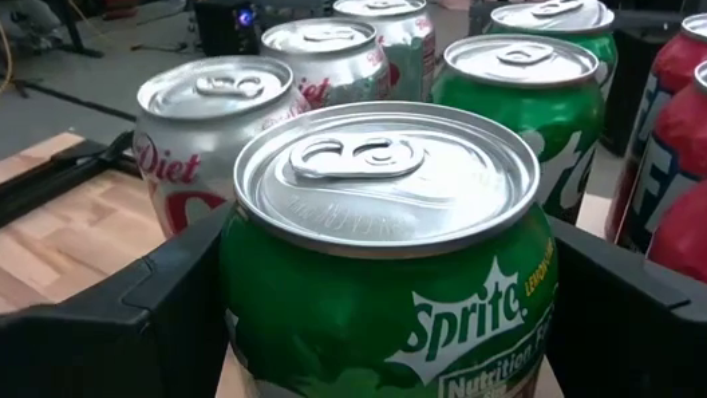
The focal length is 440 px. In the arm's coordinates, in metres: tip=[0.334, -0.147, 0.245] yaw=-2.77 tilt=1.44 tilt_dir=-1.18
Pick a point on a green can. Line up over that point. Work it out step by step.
Green can: pixel (390, 266)
Spot straight below the gripper: (390, 227)
Error right in the picture ~ -0.001 m
Error up in the picture ~ -0.038 m
Picture right, in the arm's axes = (cos(yaw), sin(yaw)) = (cos(-2.77), sin(-2.77)) = (-0.932, -0.363)
Picture up, in the arm's axes = (-sin(yaw), cos(yaw)) = (0.363, -0.932)
Move = error right * picture right + error up * picture up = -0.001 * (-0.932, -0.363) + (-0.038) * (0.363, -0.932) = (-0.013, 0.036) m
Target = tip + move = (0.334, -0.147) + (-0.013, 0.036) = (0.321, -0.111) m
Distance to move = sqrt((-0.013)**2 + 0.036**2) = 0.038 m
Lined up before the move (within 0.02 m)? 0.038 >= 0.02, so no
